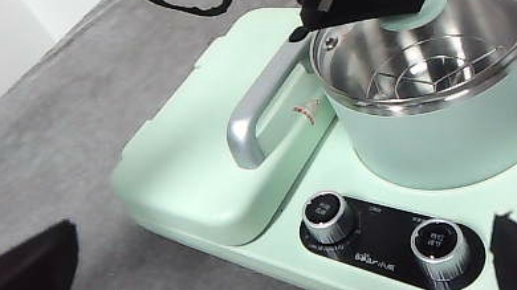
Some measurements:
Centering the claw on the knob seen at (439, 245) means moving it 9.7 centimeters to the right and 15.2 centimeters down.
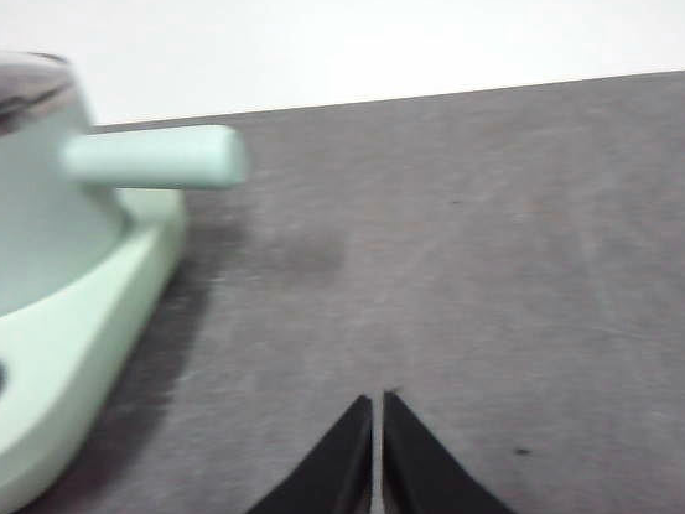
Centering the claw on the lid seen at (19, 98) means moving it 16.3 centimeters to the left and 5.7 centimeters up.
